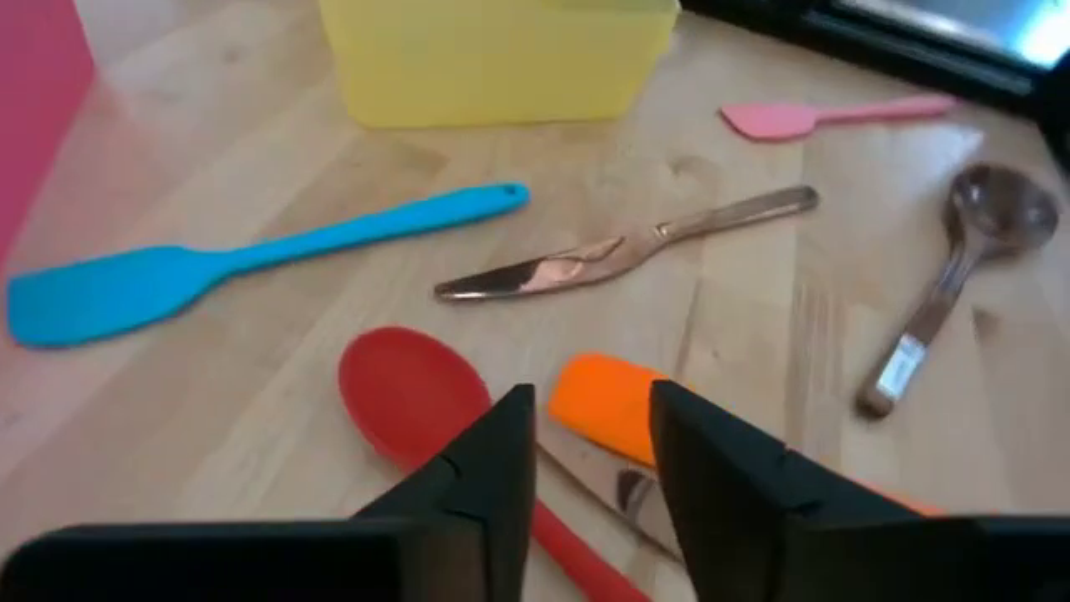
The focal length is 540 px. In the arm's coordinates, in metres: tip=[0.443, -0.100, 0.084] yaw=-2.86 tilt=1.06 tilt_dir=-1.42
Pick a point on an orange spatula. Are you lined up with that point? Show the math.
Orange spatula: at (606, 402)
Where the gripper would land if it went straight down: (513, 533)
Error right in the picture ≈ 0.033 m
Error up in the picture ≈ 0.048 m
Picture right, in the arm's axes = (cos(yaw), sin(yaw)) = (cos(-2.86), sin(-2.86)) = (-0.961, -0.278)
Picture up, in the arm's axes = (-sin(yaw), cos(yaw)) = (0.278, -0.961)
Move = error right * picture right + error up * picture up = 0.033 * (-0.961, -0.278) + 0.048 * (0.278, -0.961) = (-0.018, -0.055) m
Goal = tip + move = (0.443, -0.100) + (-0.018, -0.055) = (0.425, -0.155) m
Distance to move = sqrt((-0.018)^2 + (-0.055)^2) = 0.058 m
Lined up (within 0.02 m)? 0.058 >= 0.02, so no
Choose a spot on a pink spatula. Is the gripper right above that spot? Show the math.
Pink spatula: at (820, 114)
Where the gripper would land if it went straight down: (513, 533)
Error right in the picture ≈ 0.200 m
Error up in the picture ≈ 0.281 m
Picture right, in the arm's axes = (cos(yaw), sin(yaw)) = (cos(-2.86), sin(-2.86)) = (-0.961, -0.278)
Picture up, in the arm's axes = (-sin(yaw), cos(yaw)) = (0.278, -0.961)
Move = error right * picture right + error up * picture up = 0.200 * (-0.961, -0.278) + 0.281 * (0.278, -0.961) = (-0.114, -0.326) m
Goal = tip + move = (0.443, -0.100) + (-0.114, -0.326) = (0.329, -0.426) m
Distance to move = sqrt((-0.114)^2 + (-0.326)^2) = 0.345 m
Lined up (within 0.02 m)? 0.345 >= 0.02, so no
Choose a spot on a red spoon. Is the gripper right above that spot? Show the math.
Red spoon: at (403, 393)
Where the gripper would land if it went straight down: (513, 533)
Error right in the picture ≈ -0.041 m
Error up in the picture ≈ 0.040 m
Picture right, in the arm's axes = (cos(yaw), sin(yaw)) = (cos(-2.86), sin(-2.86)) = (-0.961, -0.278)
Picture up, in the arm's axes = (-sin(yaw), cos(yaw)) = (0.278, -0.961)
Move = error right * picture right + error up * picture up = -0.041 * (-0.961, -0.278) + 0.040 * (0.278, -0.961) = (0.051, -0.027) m
Goal = tip + move = (0.443, -0.100) + (0.051, -0.027) = (0.494, -0.127) m
Distance to move = sqrt(0.051^2 + (-0.027)^2) = 0.058 m
Lined up (within 0.02 m)? 0.058 >= 0.02, so no
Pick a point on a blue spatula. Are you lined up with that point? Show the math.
Blue spatula: at (253, 265)
Where the gripper would land if it went straight down: (513, 533)
Error right in the picture ≈ -0.110 m
Error up in the picture ≈ 0.096 m
Picture right, in the arm's axes = (cos(yaw), sin(yaw)) = (cos(-2.86), sin(-2.86)) = (-0.961, -0.278)
Picture up, in the arm's axes = (-sin(yaw), cos(yaw)) = (0.278, -0.961)
Move = error right * picture right + error up * picture up = -0.110 * (-0.961, -0.278) + 0.096 * (0.278, -0.961) = (0.132, -0.062) m
Goal = tip + move = (0.443, -0.100) + (0.132, -0.062) = (0.575, -0.162) m
Distance to move = sqrt(0.132^2 + (-0.062)^2) = 0.146 m
Lined up (within 0.02 m)? 0.146 >= 0.02, so no
